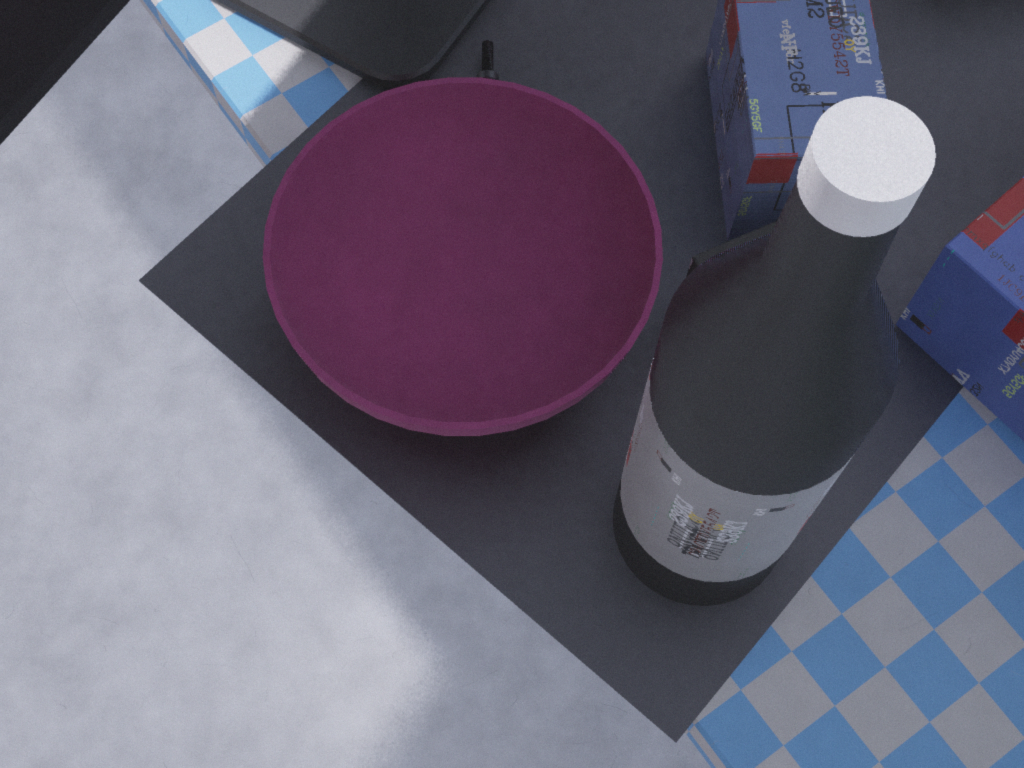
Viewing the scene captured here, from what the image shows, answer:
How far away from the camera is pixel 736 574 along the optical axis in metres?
0.552

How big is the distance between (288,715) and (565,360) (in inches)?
29.69

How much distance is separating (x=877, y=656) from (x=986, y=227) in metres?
0.188

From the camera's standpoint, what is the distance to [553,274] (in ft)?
2.141

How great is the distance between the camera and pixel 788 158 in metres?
0.601

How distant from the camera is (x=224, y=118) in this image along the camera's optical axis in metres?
1.525

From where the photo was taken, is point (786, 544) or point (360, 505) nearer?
point (786, 544)

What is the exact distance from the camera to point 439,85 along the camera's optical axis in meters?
0.627

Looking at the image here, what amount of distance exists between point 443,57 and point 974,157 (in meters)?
0.271

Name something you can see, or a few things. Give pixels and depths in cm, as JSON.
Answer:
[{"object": "bottle", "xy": [772, 367], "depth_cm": 40.3}, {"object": "bowl", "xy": [462, 255], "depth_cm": 65.8}]

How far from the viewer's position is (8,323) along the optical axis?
4.670 feet

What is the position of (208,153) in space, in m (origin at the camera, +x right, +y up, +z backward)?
(-0.331, 0.251, -1.507)

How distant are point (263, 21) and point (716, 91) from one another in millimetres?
233

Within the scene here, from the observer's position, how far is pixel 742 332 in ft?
1.323

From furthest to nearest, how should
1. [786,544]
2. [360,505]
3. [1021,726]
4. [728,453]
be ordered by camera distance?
1. [360,505]
2. [1021,726]
3. [786,544]
4. [728,453]

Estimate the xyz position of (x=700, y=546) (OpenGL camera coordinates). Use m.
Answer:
(0.071, -0.061, -0.522)

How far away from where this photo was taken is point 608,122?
693mm

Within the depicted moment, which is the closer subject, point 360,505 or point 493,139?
point 493,139
